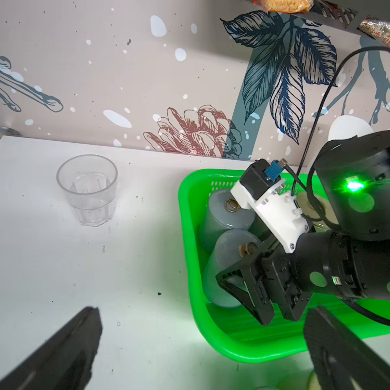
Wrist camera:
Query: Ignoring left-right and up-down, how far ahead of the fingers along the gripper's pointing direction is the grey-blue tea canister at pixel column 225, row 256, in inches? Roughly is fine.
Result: 6 inches
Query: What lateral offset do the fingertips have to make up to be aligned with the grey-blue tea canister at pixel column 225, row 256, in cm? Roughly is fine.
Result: 3 centimetres to the right
